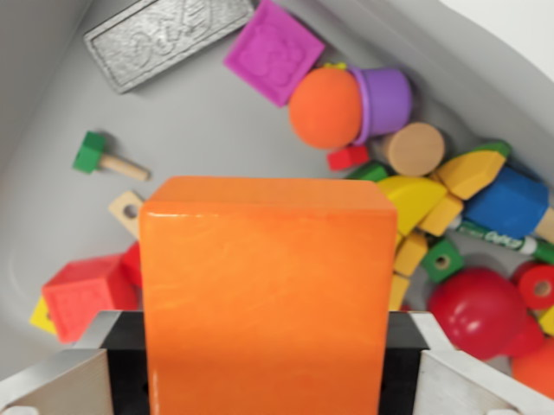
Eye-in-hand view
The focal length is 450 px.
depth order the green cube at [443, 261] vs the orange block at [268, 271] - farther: The green cube.
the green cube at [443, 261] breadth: 3.1 cm.
